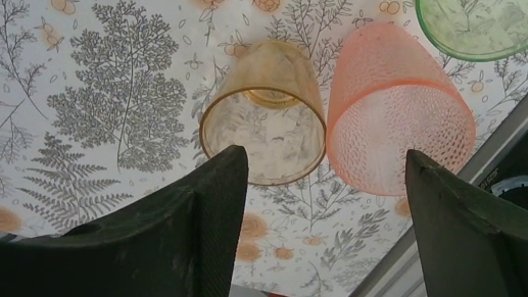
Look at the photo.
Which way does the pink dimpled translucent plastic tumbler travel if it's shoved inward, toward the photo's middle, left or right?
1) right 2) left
2
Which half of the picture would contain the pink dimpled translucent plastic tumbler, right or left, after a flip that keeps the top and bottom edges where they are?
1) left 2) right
1
